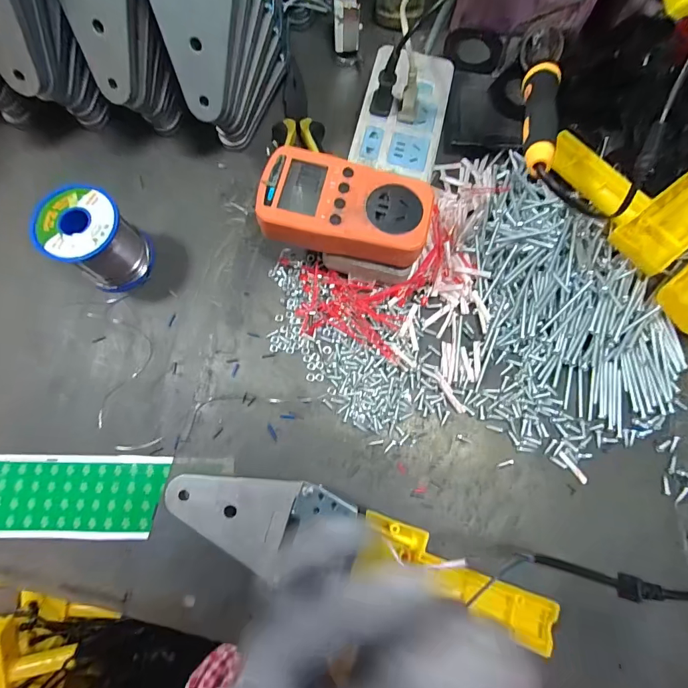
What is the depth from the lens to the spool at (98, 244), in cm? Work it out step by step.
Opposite edges: (36, 205), (150, 271)
Actual size across the view ≈ 11.1 cm
Apparent size = √((150 - 36)² + (271 - 205)²) = 132 px
Focal length ≈ 390 px
Depth = focal length × actual size / apparent size = 390 × 11.1 / 132 = 32.8 cm
